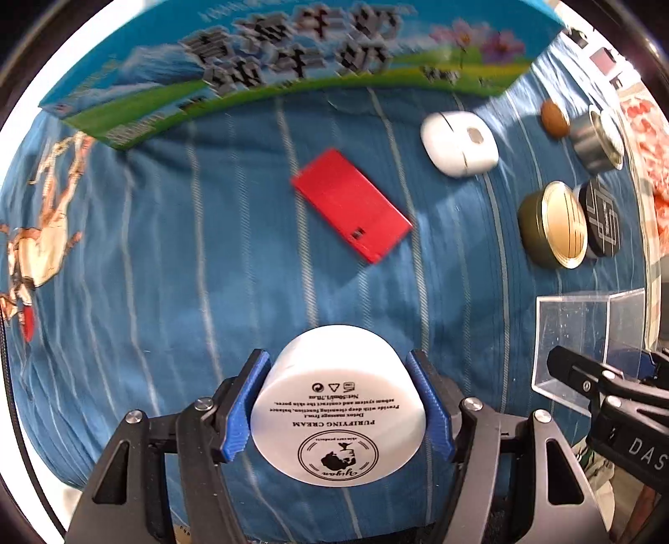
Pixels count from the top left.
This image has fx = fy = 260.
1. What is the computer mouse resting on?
A blue striped cloth
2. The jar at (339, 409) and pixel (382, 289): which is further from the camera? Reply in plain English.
Pixel (382, 289) lies farther out.
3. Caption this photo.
A gripper holds a white round container above a blue cloth scattered with small household items.
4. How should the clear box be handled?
Grip it gently by its sides, as the thin clear walls could crack or scratch.
